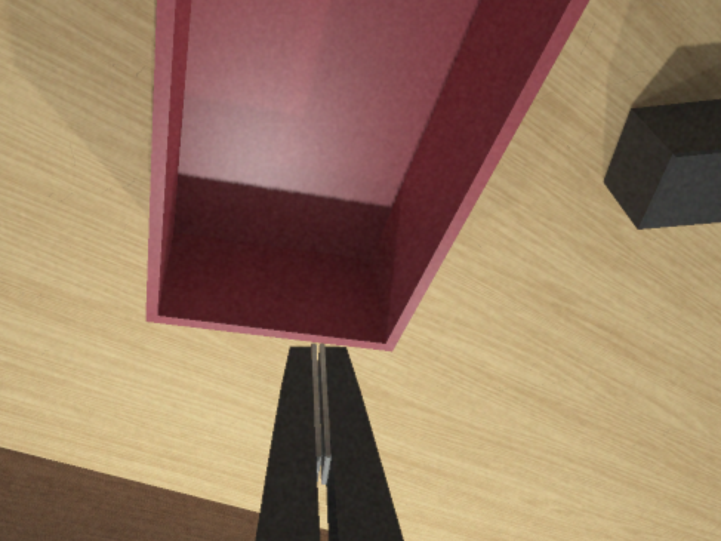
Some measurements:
Distance from camera: which is greater, the point at (498, 380) or the block at pixel (686, 163)?
Answer: point at (498, 380)
What's nearer the camera in this picture, the bin at pixel (338, 117) or the point at (22, 498)?
Answer: bin at pixel (338, 117)
the point at (563, 137) further from lens than the point at (228, 464)
Answer: No.
Calculate the distance from the block at pixel (686, 163) to the bin at pixel (338, 117). In inches, please. Digits only.
Answer: 5.8
The point at (683, 301) or the point at (37, 233), farther from camera?
Answer: point at (683, 301)
How far does the point at (687, 393) lie from the point of view of this shot? In inches, please. Digits only.
Answer: 18.3
